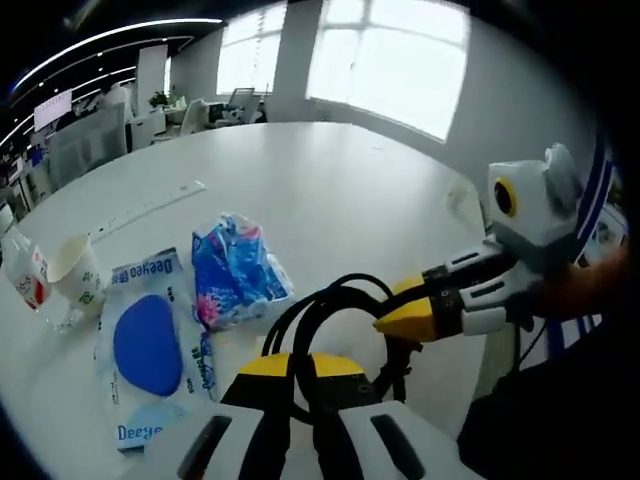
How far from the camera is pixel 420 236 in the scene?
347 mm

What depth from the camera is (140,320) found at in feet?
0.557

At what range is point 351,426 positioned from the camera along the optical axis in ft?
0.151

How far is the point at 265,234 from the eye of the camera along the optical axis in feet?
0.980

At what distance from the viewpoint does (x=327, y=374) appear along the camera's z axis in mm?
79

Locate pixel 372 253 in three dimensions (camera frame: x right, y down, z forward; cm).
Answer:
(8.9, 0.1, 29.9)

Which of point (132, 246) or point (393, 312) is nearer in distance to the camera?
point (393, 312)

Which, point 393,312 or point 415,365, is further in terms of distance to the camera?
point 415,365

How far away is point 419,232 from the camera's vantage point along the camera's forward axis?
14.03 inches

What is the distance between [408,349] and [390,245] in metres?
0.202

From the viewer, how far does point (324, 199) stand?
1.261 feet

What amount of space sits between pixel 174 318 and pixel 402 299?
0.746 ft

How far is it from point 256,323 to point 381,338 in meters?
0.134

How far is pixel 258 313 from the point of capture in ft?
0.689

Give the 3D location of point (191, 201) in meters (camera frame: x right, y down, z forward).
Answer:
(-0.221, -0.095, 0.341)

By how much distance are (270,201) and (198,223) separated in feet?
0.425

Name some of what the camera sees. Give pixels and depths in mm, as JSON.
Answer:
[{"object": "blue packets", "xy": [232, 272], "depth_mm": 214}, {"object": "worktop", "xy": [330, 170], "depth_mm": 486}]

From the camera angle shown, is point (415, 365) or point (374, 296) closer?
point (415, 365)
